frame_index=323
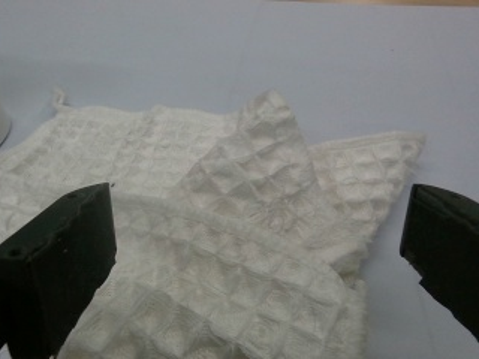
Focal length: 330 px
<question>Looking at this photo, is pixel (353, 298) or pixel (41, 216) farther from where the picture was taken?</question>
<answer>The more distant is pixel (353, 298).</answer>
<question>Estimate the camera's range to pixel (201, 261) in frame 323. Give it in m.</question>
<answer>Depth: 0.129 m.</answer>
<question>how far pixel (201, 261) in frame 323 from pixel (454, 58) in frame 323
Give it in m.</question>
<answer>About 0.271 m apart.</answer>
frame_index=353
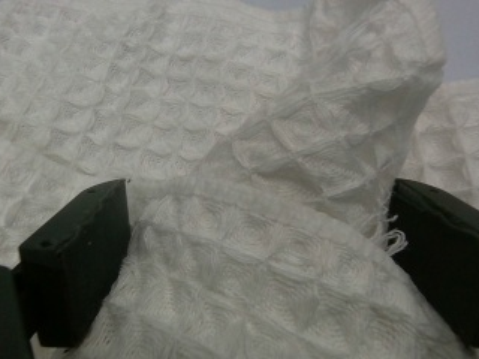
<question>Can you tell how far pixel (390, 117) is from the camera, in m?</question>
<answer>Somewhere near 0.079 m.</answer>
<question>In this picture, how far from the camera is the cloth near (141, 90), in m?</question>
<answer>0.131 m from the camera.</answer>
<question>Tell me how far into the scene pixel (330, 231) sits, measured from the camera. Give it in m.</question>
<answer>Approximately 0.078 m.</answer>
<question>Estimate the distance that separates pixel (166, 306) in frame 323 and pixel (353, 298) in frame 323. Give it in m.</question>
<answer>The distance is about 0.071 m.</answer>
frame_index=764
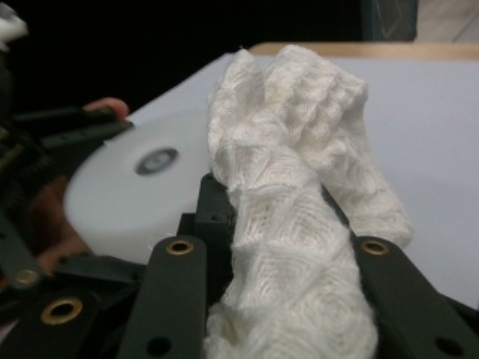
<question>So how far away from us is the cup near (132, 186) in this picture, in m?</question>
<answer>Its depth is about 0.127 m.</answer>
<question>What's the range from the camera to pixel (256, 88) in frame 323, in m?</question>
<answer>The depth is 0.252 m.</answer>
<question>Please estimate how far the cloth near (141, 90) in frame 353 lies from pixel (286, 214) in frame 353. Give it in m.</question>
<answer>I get 0.086 m.</answer>
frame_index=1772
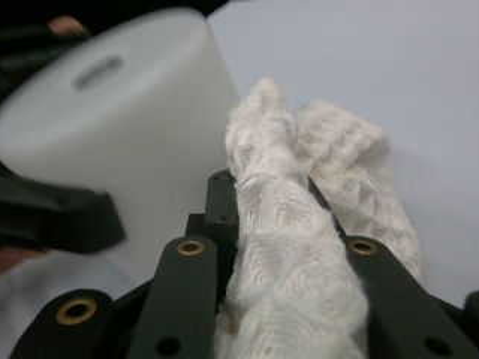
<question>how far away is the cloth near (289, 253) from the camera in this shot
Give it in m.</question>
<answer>Close to 0.067 m.</answer>
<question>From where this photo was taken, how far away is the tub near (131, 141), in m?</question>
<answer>It's roughly 0.105 m from the lens.</answer>
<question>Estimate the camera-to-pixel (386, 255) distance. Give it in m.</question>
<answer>It's 0.073 m away.</answer>
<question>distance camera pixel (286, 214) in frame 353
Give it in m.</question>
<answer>Its depth is about 0.077 m.</answer>
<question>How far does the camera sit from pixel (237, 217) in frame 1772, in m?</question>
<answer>Maybe 0.083 m.</answer>
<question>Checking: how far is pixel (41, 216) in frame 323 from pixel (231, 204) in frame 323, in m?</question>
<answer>Around 0.087 m.</answer>
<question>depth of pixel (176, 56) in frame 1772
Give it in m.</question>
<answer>About 0.107 m.</answer>
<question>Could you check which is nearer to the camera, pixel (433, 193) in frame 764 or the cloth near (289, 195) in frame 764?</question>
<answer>Pretty sure it's the cloth near (289, 195) in frame 764.</answer>
